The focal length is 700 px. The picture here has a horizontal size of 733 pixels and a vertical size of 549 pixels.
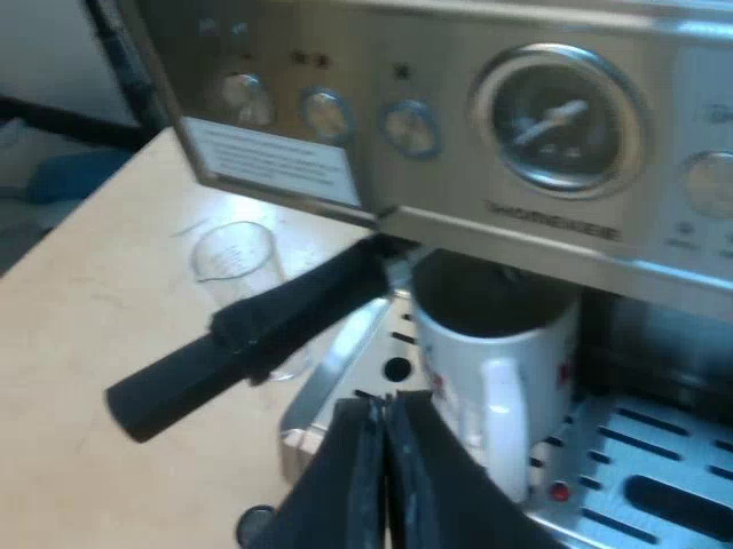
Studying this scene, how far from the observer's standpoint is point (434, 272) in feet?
1.11

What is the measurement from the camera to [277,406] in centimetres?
48.2

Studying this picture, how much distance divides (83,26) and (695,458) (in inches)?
75.26

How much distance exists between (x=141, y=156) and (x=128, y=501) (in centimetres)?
39.5

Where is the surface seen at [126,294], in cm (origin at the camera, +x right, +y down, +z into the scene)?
(-20.8, 0.6, 58.4)

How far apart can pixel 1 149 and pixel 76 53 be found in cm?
45.4

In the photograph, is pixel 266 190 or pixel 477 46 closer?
pixel 477 46

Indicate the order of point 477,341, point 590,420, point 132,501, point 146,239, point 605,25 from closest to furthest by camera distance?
1. point 605,25
2. point 477,341
3. point 590,420
4. point 132,501
5. point 146,239

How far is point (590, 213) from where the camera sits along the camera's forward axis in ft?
0.65

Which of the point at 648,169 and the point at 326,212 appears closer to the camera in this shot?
the point at 648,169

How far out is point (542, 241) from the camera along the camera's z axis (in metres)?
0.21

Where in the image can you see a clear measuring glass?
(235, 257)

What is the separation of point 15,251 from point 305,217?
147.9cm

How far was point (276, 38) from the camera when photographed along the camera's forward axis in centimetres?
21.0

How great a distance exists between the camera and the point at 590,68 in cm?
16.9

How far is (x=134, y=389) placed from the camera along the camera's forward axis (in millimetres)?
260

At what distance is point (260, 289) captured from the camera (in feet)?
1.41

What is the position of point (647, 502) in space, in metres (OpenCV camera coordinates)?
(0.131, 0.105, 0.343)
